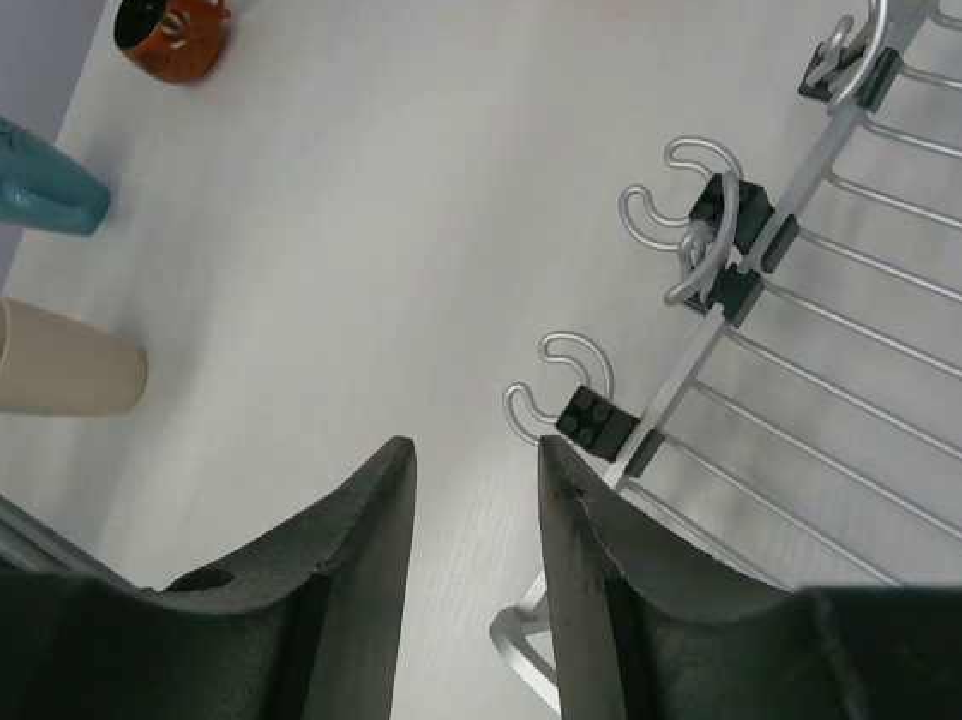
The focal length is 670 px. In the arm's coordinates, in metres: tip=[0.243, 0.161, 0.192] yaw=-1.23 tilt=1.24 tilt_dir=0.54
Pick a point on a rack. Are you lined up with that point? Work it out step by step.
Rack: pixel (863, 369)
Going straight down, the gripper lands at: (681, 511)
Gap right in the picture ≈ 0.080 m
Gap up in the picture ≈ 0.053 m
Picture right, in the arm's axes = (cos(yaw), sin(yaw)) = (cos(-1.23), sin(-1.23)) = (0.334, -0.942)
Picture up, in the arm's axes = (-sin(yaw), cos(yaw)) = (0.942, 0.334)
Move = gap right × picture right + gap up × picture up = 0.080 × (0.334, -0.942) + 0.053 × (0.942, 0.334) = (0.077, -0.058) m
Goal = tip + move = (0.243, 0.161) + (0.077, -0.058) = (0.320, 0.103) m
Distance to move = √(0.077² + (-0.058)²) = 0.096 m
Lined up (within 0.02 m)? 0.096 ≥ 0.02, so no
